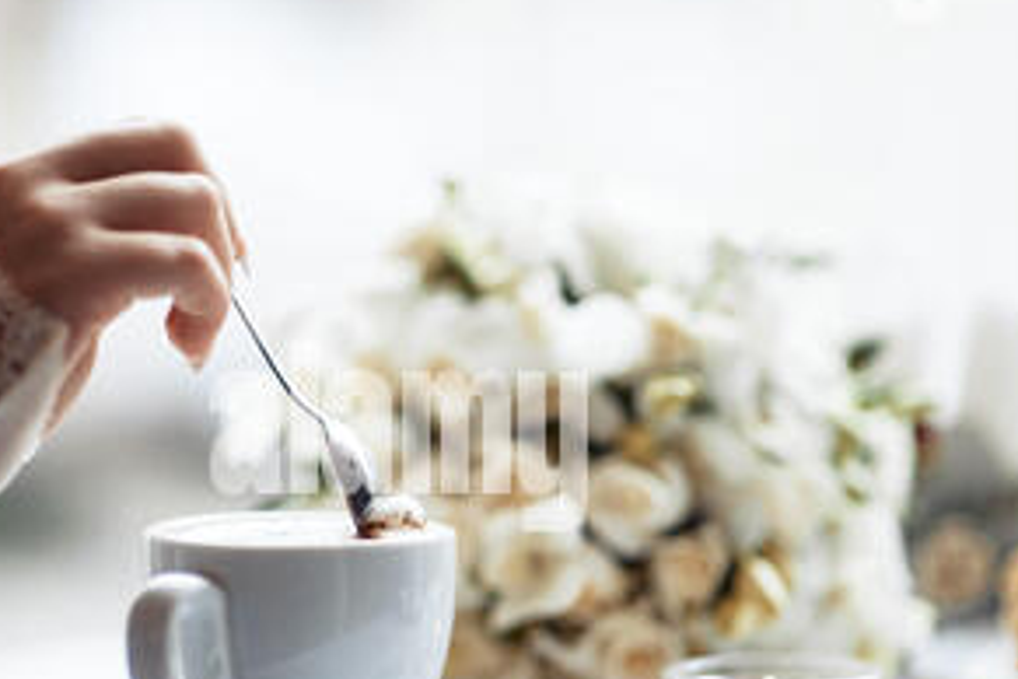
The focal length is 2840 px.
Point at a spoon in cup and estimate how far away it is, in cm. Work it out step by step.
Pixel: (337, 442)
Endpoints: (232, 285), (393, 526)
Size in pixels = sqrt((393 - 232)^2 + (526 - 285)^2) = 290 px
Real size ≈ 9.0 cm
Distance from the camera = focal length * real size / size in pixels = 2840 * 9.0 / 290 = 88.1 cm
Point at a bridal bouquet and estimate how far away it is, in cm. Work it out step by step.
Pixel: (645, 446)
Endpoints: (316, 320), (925, 607)
Size in pixels = sqrt((925 - 316)^2 + (607 - 320)^2) = 673 px
Real size ≈ 24.7 cm
Distance from the camera = focal length * real size / size in pixels = 2840 * 24.7 / 673 = 104.2 cm
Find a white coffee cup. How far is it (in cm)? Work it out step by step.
Pixel: (292, 642)
Endpoints: (131, 649), (449, 635)
Size in pixels = sqrt((449 - 131)^2 + (649 - 635)^2) = 318 px
Real size ≈ 9.2 cm
Distance from the camera = focal length * real size / size in pixels = 2840 * 9.2 / 318 = 82.2 cm
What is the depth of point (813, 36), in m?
1.392
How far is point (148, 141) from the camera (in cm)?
87.2
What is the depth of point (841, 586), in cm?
105.0
